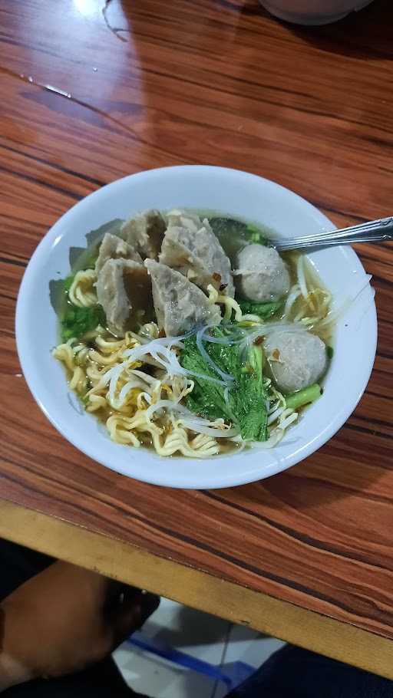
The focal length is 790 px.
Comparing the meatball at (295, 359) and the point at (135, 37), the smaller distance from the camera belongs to the meatball at (295, 359).
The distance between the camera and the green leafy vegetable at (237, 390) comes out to forty-two centimetres.
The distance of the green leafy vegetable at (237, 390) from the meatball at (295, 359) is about three centimetres.
